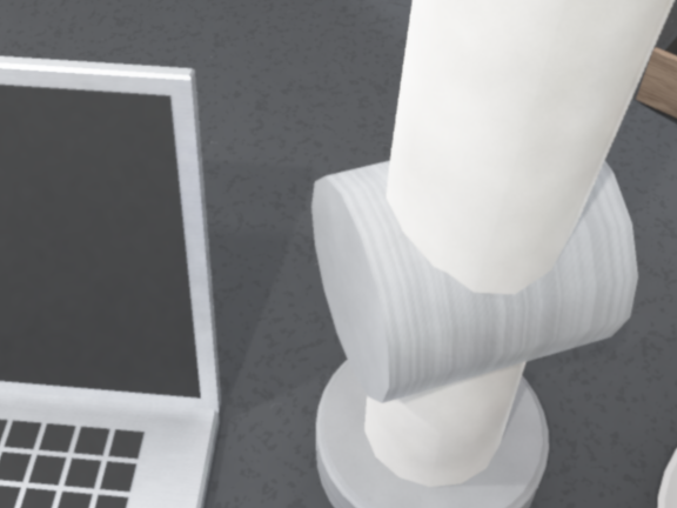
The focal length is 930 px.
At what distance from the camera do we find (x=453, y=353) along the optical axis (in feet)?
1.121

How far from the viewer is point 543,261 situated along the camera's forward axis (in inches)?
12.94

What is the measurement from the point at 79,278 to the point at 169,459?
0.111m

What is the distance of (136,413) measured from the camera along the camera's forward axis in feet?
1.675

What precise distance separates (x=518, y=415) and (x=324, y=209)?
0.183 meters

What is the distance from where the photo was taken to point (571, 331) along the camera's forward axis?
0.356 m

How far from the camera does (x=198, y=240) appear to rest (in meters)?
0.436

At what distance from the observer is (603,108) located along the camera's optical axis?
26.4 cm

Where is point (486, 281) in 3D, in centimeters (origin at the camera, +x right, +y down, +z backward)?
(5.2, 1.0, -32.8)

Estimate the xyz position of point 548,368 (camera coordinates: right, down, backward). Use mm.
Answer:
(123, 67, -547)

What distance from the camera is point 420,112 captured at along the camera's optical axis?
0.283 m

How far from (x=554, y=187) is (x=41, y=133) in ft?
0.752

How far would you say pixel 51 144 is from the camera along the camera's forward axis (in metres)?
0.406

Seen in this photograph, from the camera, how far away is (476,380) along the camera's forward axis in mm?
386

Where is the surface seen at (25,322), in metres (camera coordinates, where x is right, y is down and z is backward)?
(-0.162, 0.036, -0.480)
